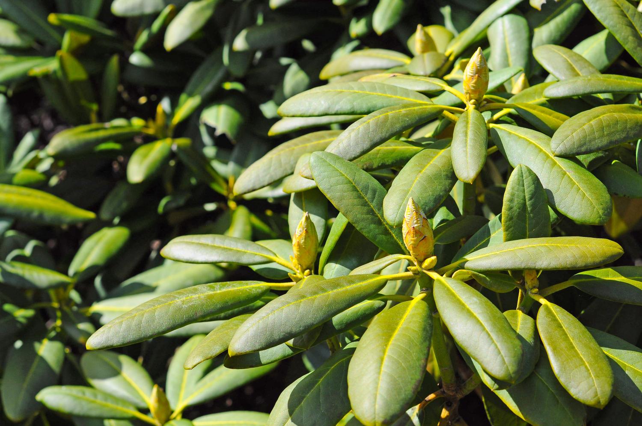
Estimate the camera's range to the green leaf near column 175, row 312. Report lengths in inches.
19.3in

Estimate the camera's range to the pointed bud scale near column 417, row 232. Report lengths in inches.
18.5in

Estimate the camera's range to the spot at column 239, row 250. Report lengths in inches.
21.8in

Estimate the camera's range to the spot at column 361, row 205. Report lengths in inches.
19.6in

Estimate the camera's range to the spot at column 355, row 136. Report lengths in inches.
20.1in

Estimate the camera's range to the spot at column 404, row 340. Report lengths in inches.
17.7in

